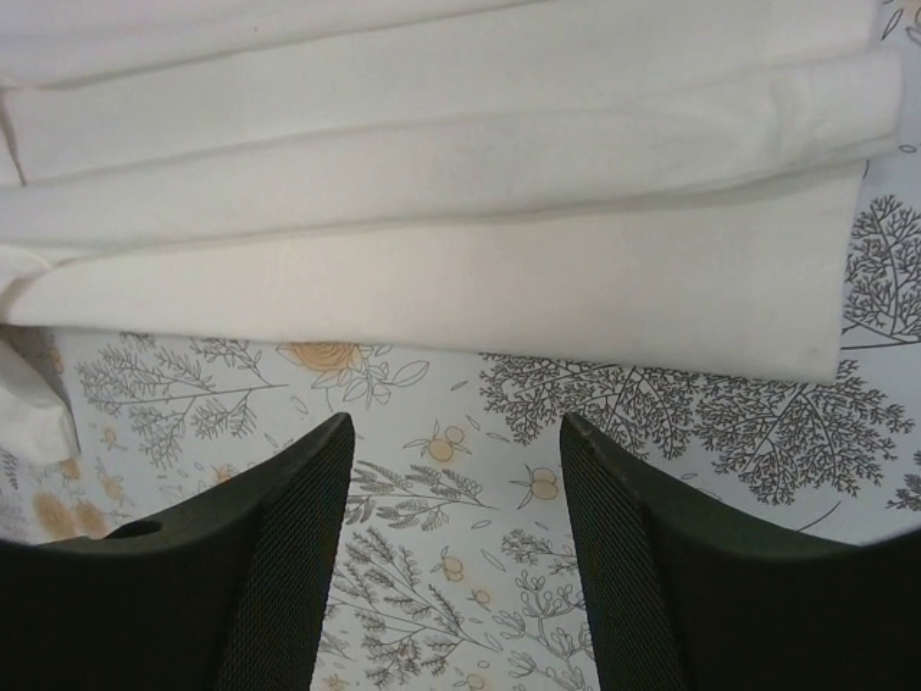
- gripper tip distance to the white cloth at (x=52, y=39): 27.4 centimeters
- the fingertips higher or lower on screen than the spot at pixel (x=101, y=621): higher
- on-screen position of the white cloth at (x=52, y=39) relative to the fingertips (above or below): above
